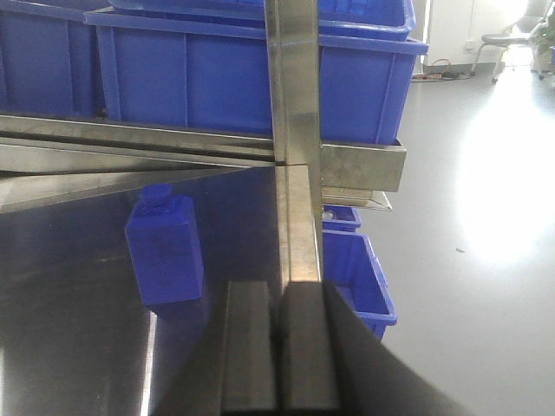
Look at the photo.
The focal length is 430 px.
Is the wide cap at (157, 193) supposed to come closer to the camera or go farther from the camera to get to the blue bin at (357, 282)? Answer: farther
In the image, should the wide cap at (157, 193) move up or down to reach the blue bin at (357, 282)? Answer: down
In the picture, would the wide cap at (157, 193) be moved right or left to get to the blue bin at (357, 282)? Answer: right
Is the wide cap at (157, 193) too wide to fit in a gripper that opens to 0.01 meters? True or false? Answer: true
